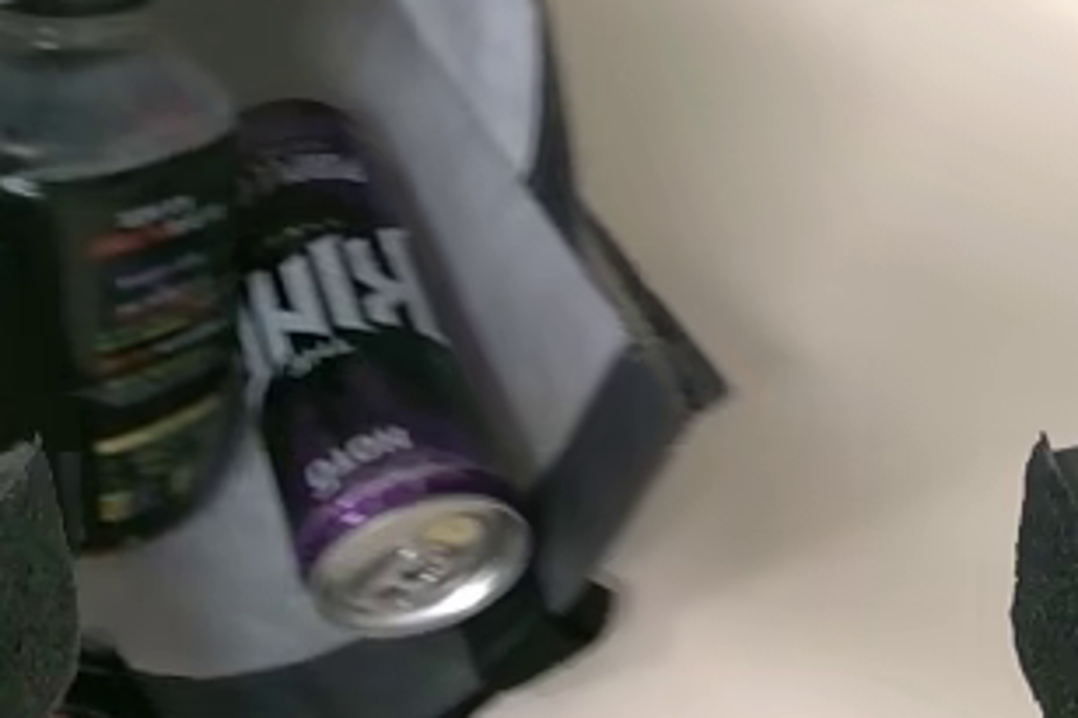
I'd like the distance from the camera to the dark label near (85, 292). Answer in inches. 12.0 inches
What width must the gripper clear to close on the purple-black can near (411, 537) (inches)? 1.9 inches
